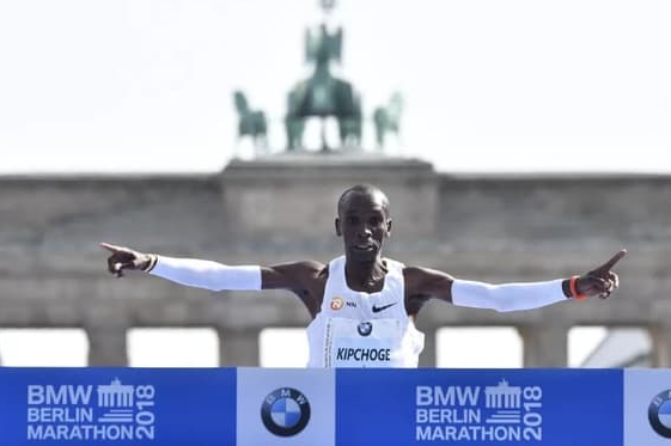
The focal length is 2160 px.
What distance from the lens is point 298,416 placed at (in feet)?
33.7

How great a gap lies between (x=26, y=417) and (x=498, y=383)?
7.25ft

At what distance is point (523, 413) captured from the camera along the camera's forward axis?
10.1 m

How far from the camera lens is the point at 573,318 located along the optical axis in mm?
56293

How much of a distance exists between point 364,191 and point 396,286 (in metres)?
0.52

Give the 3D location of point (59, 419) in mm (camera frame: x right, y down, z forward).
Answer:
(-1288, 914, 10042)

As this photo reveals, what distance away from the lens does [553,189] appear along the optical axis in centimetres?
5591

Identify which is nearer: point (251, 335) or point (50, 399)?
point (50, 399)

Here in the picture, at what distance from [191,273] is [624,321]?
4725 cm

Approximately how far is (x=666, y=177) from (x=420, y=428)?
4633 cm

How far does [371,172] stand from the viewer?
55410mm

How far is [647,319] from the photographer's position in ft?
187

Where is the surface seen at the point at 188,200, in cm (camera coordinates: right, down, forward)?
(-385, -59, 5641)

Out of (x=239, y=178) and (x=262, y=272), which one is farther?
(x=239, y=178)

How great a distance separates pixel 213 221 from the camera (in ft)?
186

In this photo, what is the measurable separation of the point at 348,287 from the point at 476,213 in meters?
45.8

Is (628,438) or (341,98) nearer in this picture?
(628,438)

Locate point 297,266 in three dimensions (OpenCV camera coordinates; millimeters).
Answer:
(-188, 211, 10570)

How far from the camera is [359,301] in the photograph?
10.3 meters

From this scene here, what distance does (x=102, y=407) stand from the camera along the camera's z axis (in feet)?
32.9

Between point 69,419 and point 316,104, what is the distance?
46.8 metres
